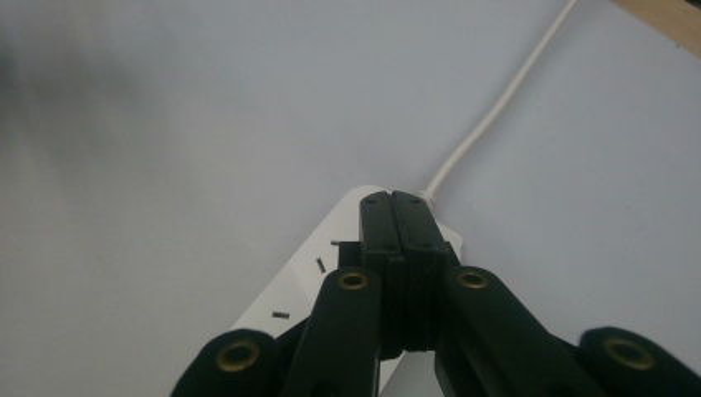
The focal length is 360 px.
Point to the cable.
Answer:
(486, 124)

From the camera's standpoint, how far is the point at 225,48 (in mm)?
287

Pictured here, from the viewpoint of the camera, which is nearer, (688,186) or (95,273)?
(95,273)

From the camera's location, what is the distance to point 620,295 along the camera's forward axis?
19.6cm

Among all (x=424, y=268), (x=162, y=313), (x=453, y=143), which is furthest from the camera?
(x=453, y=143)

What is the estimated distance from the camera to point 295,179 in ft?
0.75

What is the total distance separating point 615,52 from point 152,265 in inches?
14.63

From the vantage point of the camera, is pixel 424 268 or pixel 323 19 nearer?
pixel 424 268

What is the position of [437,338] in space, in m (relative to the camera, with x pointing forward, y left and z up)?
(0.073, -0.018, -0.028)

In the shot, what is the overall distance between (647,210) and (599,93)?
9.8 cm

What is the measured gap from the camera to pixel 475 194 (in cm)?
22.5

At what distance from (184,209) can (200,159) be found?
37 mm

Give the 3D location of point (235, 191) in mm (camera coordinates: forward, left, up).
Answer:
(224, 71, 4)

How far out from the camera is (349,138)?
0.804 feet

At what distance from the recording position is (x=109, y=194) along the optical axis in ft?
0.73

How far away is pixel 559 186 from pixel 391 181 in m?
0.11

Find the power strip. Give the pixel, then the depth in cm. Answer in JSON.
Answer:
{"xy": [300, 290], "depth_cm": 16.3}

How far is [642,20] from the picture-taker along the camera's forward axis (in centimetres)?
30.8

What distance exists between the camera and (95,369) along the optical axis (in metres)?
0.17
